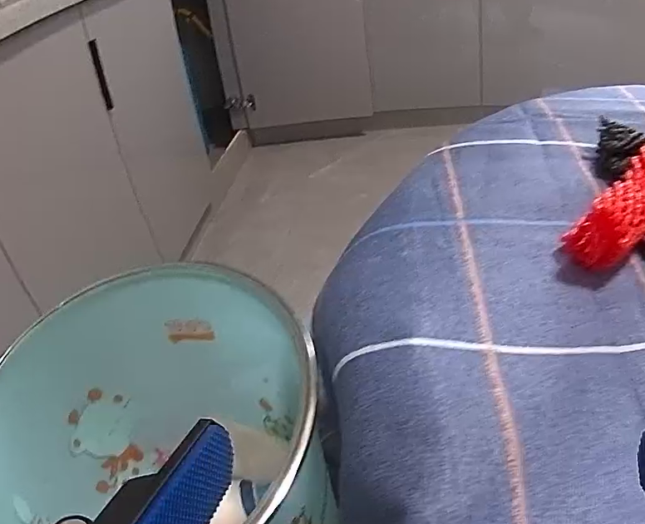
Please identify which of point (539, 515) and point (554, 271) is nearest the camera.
point (539, 515)

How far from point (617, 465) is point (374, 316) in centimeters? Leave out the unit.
11.7

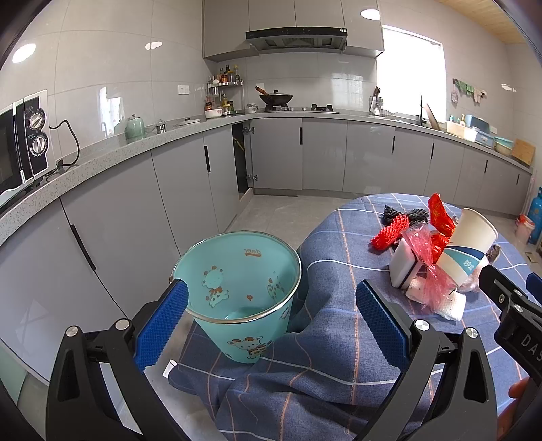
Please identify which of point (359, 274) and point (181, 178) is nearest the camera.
point (359, 274)

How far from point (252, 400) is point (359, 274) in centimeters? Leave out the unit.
23.9

